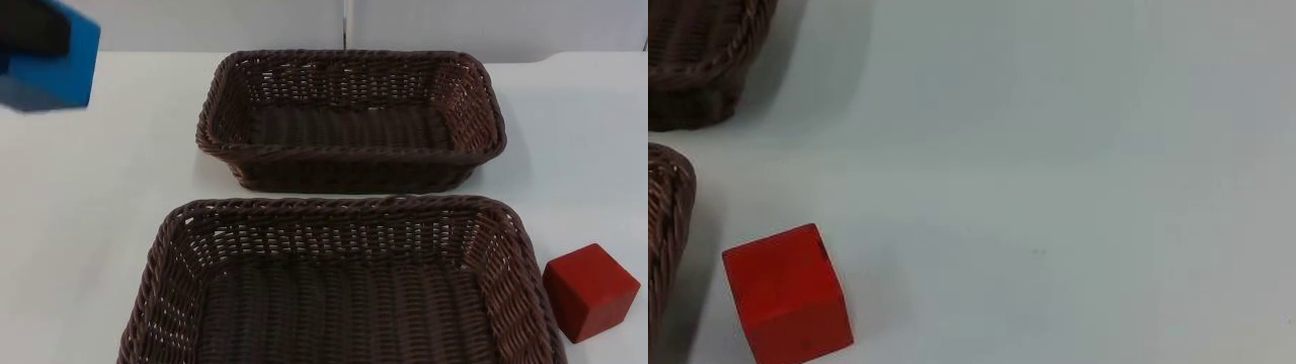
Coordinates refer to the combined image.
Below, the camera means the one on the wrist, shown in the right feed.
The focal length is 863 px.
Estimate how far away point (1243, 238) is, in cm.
48.5
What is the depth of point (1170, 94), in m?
0.56
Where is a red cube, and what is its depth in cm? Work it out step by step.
Location: (787, 299)
Endpoints: (768, 237), (809, 360)
Span in pixels = √((809 − 768)² + (360 − 237)²) = 130 px
Physical span ≈ 6.6 cm
Distance from the camera = focal length × physical span ÷ span in pixels = 863 × 6.6 ÷ 130 = 43.8 cm
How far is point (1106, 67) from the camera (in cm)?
58.3
